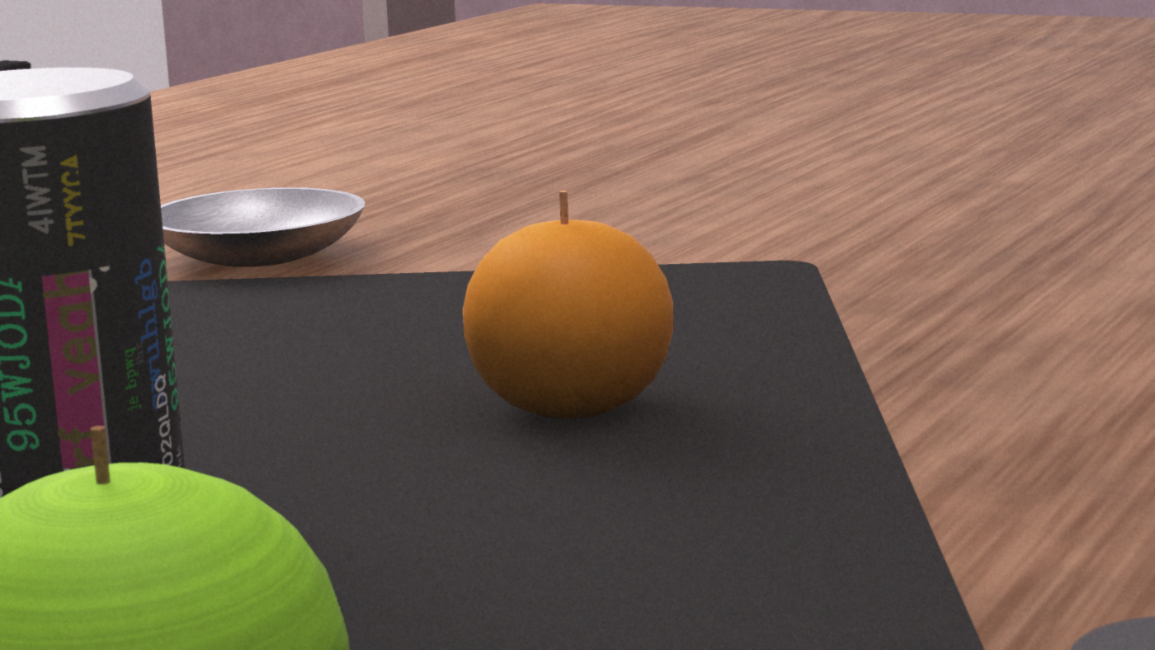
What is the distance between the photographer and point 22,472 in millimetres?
532

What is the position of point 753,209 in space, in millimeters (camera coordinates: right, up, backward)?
(80, 53, -935)

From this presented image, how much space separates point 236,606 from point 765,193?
646mm

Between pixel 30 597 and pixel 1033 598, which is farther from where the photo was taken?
pixel 1033 598

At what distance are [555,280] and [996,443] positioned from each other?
0.456ft

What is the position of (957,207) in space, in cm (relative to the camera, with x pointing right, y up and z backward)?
(17.1, 5.3, -92.2)

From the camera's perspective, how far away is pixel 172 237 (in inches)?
33.17

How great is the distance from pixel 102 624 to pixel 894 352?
0.410m

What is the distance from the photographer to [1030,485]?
56.9cm

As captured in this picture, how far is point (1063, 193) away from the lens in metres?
0.943

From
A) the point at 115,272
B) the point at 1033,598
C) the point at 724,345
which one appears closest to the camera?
the point at 1033,598

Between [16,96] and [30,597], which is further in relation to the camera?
[16,96]

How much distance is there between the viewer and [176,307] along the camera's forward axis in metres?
0.799

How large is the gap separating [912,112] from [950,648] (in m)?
0.740

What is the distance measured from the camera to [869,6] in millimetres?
4236

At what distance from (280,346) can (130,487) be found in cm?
37.6

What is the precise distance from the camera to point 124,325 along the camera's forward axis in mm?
535

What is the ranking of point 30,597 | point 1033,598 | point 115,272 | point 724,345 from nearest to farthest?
point 30,597 < point 1033,598 < point 115,272 < point 724,345

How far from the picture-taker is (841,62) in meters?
1.377

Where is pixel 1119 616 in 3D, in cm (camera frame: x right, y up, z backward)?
(12.7, -6.8, -48.1)

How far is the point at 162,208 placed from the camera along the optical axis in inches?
34.89

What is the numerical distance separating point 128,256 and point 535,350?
134 millimetres

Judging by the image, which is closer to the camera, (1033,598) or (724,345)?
(1033,598)
